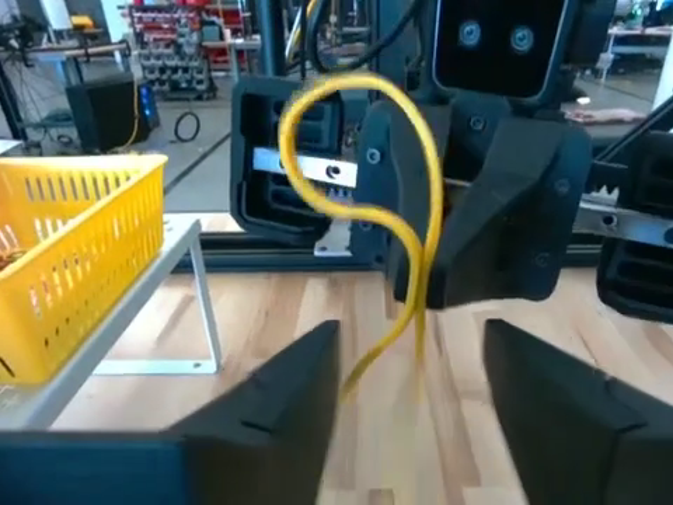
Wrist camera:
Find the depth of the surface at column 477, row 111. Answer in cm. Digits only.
16.2

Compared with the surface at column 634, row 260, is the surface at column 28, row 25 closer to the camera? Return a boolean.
False

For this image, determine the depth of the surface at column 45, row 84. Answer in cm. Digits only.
402.0

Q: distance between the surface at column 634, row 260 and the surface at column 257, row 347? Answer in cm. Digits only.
33.5

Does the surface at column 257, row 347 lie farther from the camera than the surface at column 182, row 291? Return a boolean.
False

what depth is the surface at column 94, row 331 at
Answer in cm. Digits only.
22.5

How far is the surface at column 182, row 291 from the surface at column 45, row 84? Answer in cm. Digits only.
441.8

